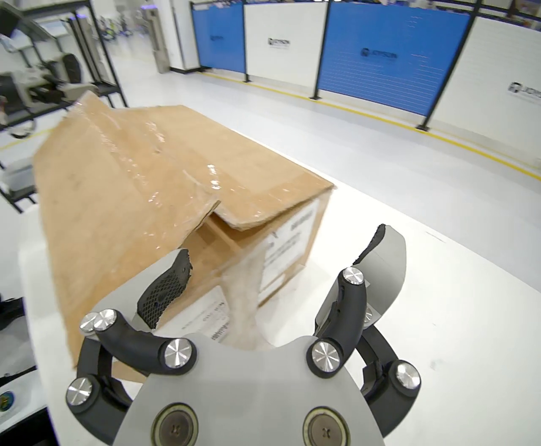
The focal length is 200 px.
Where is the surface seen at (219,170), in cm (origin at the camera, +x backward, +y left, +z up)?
(-20.1, 4.2, 4.6)

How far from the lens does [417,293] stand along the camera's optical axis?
286 millimetres

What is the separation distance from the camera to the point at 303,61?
9.006 ft

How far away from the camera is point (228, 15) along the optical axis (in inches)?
119.76

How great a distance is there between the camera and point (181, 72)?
3.983m

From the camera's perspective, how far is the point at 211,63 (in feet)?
12.594

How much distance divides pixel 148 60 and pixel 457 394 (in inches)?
225.90

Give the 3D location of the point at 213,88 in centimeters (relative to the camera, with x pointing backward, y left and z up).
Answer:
(-318.1, 77.9, 207.4)

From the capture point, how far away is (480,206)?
53.35 inches

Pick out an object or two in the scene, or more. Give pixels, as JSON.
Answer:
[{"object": "glossy tape", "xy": [168, 161]}]

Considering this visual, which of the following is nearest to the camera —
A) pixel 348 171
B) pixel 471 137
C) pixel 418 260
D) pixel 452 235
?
pixel 418 260

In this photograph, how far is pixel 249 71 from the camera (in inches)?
135.25

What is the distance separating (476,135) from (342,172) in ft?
5.708

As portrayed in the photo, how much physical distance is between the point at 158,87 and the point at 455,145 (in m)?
4.191

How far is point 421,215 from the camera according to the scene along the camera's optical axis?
1.301m

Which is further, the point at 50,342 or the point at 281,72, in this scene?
the point at 281,72

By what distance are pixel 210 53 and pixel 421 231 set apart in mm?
4782

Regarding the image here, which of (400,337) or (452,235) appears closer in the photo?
(400,337)
